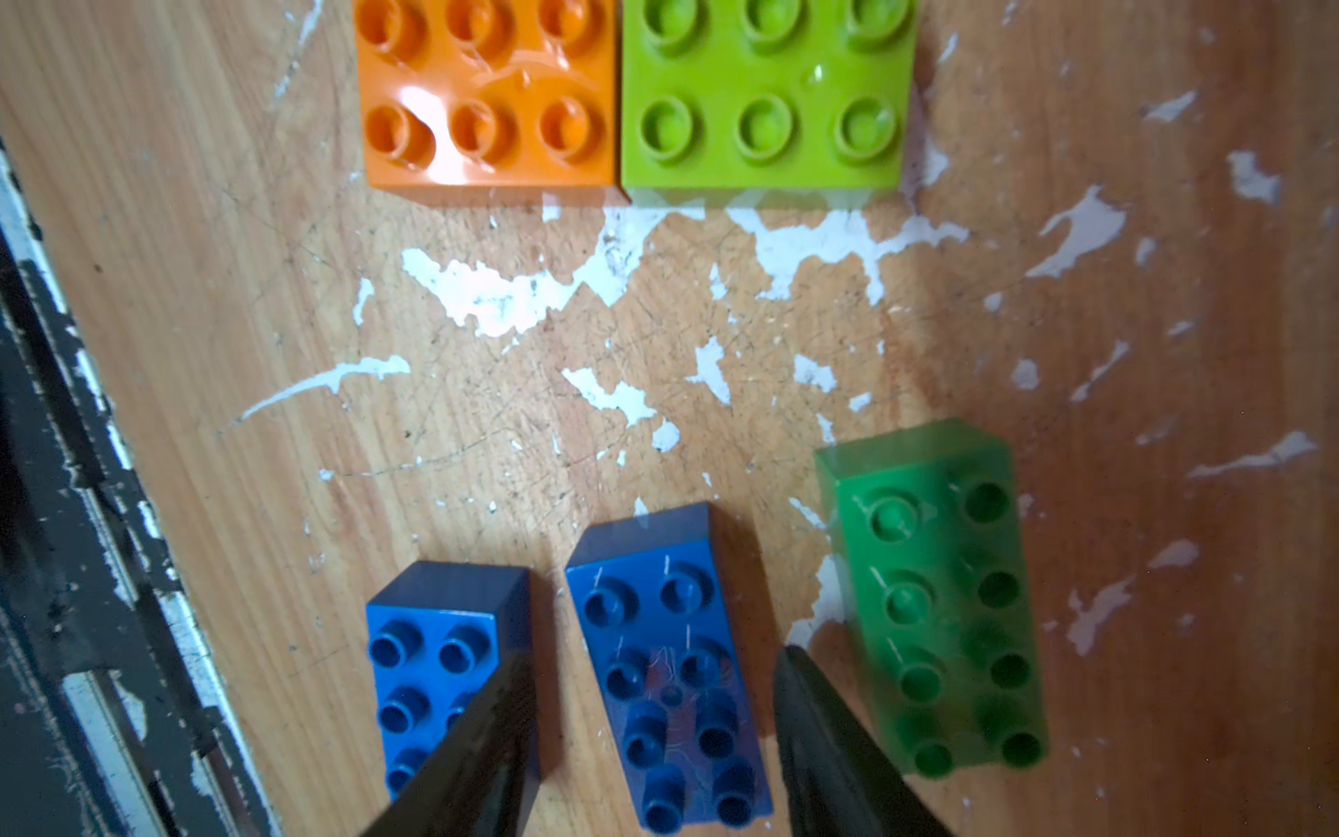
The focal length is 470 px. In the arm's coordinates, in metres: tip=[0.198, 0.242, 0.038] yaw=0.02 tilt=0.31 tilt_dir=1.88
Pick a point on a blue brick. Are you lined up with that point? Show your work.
Blue brick: pixel (652, 600)
Spot straight below the gripper: (661, 659)
Gap right in the picture ≈ -0.002 m
Gap up in the picture ≈ 0.013 m
Picture right, in the arm's axes = (cos(yaw), sin(yaw)) = (cos(0.02), sin(0.02)) = (1.000, 0.020)
Picture up, in the arm's axes = (-sin(yaw), cos(yaw)) = (-0.020, 1.000)
Move = gap right × picture right + gap up × picture up = -0.002 × (1.000, 0.020) + 0.013 × (-0.020, 1.000) = (-0.002, 0.013) m
Goal = tip + move = (0.198, 0.242) + (-0.002, 0.013) = (0.196, 0.255) m
Distance to move = √((-0.002)² + 0.013²) = 0.013 m
Lined up (within 0.02 m)? 0.013 < 0.02, so yes
